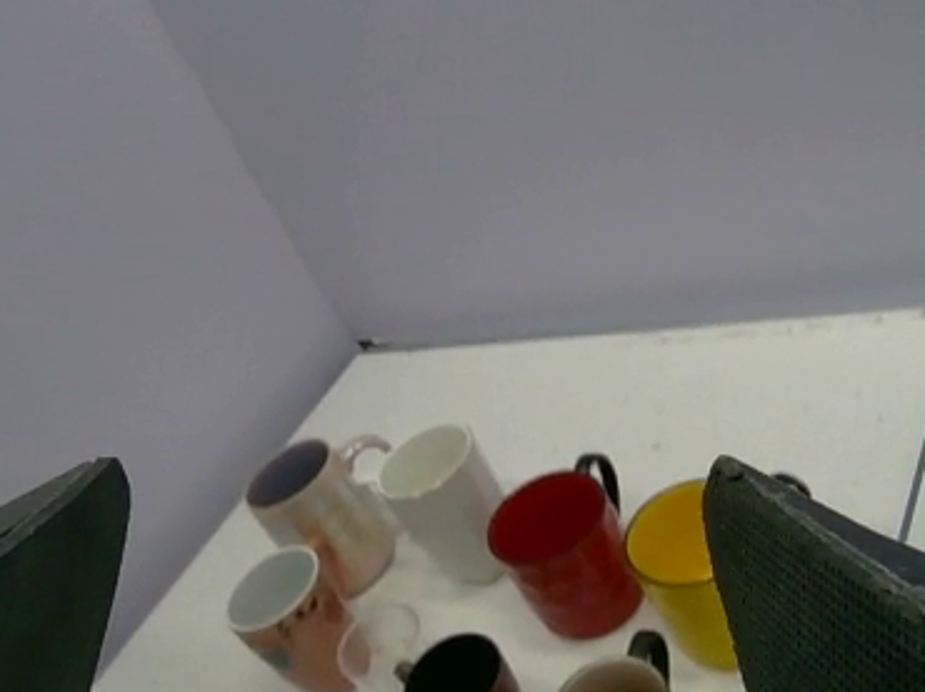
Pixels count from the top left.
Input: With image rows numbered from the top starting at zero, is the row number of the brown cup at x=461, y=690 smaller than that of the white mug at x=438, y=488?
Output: no
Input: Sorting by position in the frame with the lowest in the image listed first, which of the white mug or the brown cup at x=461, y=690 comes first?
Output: the brown cup
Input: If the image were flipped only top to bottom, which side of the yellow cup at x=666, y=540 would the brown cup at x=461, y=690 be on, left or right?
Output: left
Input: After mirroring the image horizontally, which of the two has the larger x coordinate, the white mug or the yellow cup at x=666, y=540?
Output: the white mug
